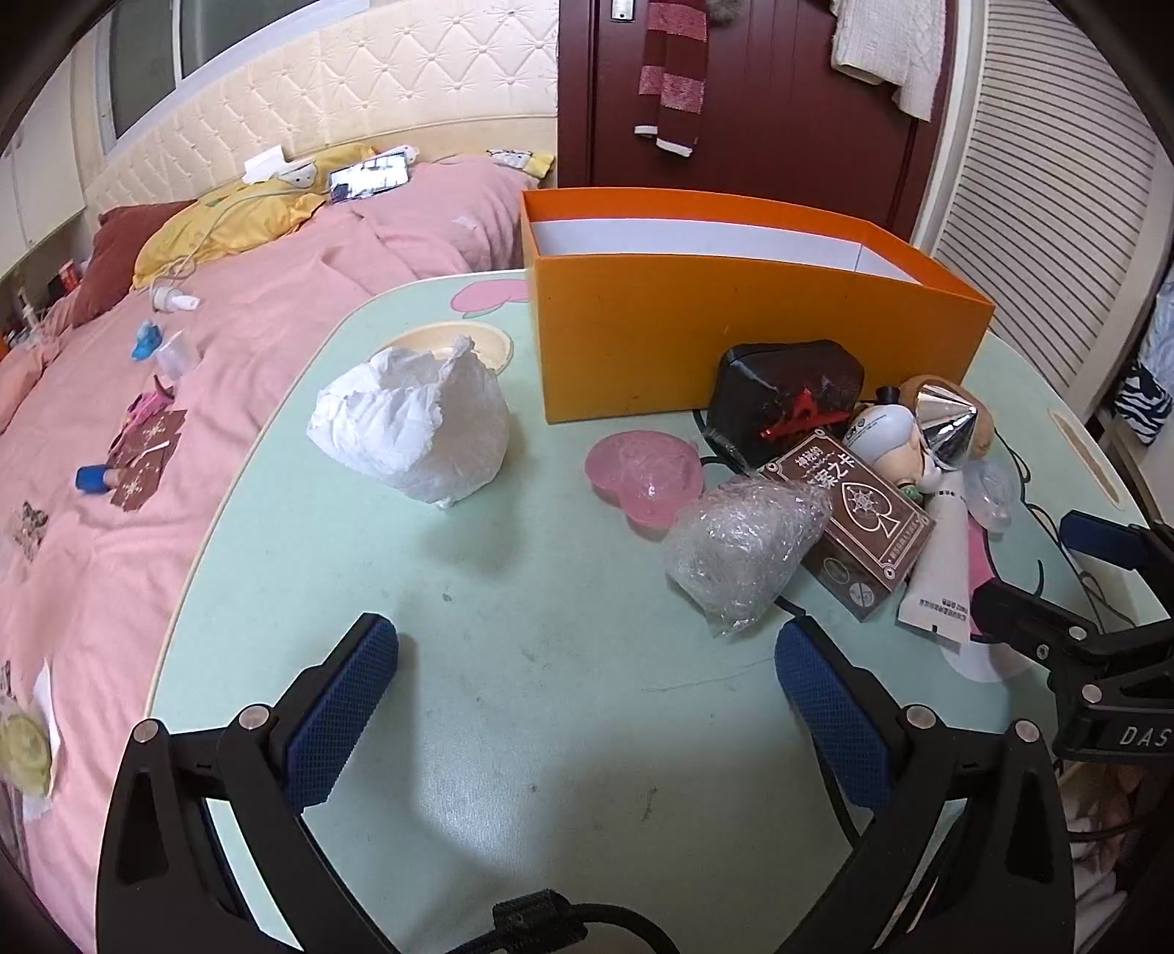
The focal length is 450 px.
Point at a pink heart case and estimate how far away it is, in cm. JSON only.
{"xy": [646, 478], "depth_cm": 14.0}
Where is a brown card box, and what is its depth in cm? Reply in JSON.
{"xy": [859, 522], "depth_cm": 11.4}
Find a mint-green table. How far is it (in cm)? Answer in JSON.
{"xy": [551, 734], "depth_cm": 9.9}
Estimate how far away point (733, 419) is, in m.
0.148
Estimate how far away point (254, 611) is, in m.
0.116
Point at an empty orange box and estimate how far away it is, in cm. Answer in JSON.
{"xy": [734, 323], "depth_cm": 14.5}
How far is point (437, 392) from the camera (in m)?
0.104
